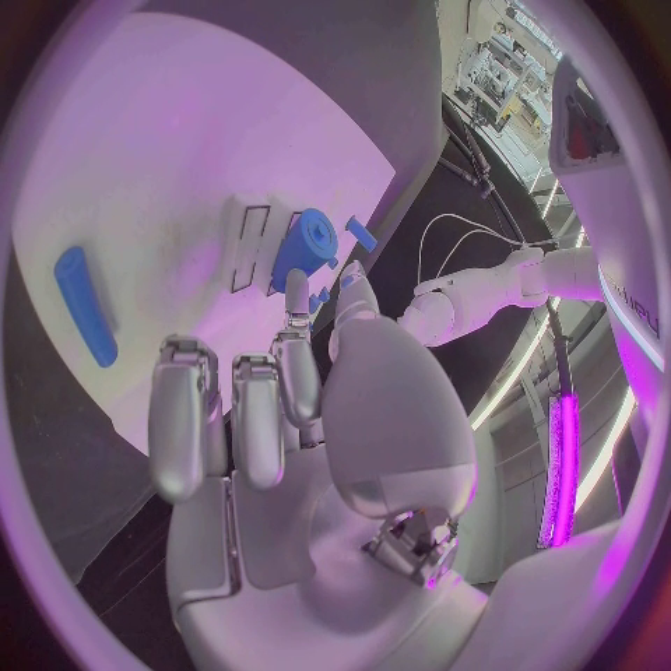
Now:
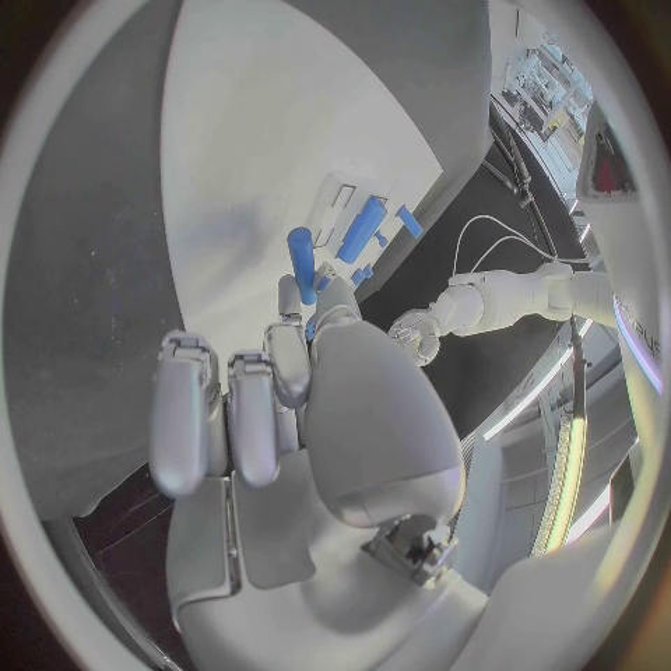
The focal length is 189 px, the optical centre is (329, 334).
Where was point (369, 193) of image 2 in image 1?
[291, 211]
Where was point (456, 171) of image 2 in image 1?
[411, 172]
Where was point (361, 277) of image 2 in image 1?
[318, 303]
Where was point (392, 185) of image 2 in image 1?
[331, 195]
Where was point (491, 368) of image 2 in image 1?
[469, 364]
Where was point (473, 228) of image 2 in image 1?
[434, 229]
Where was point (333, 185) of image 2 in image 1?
[237, 210]
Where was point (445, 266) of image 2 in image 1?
[407, 276]
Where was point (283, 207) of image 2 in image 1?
[175, 254]
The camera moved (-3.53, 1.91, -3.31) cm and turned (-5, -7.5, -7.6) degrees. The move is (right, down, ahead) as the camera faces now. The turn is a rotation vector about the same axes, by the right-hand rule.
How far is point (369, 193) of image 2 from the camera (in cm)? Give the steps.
Match in image 1: (291, 211)
Lens distortion: too large to triangulate
Depth ≈ 14.6 cm
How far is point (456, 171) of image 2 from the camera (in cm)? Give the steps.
Match in image 1: (411, 172)
Lens distortion: too large to triangulate
Depth ≈ 32.2 cm
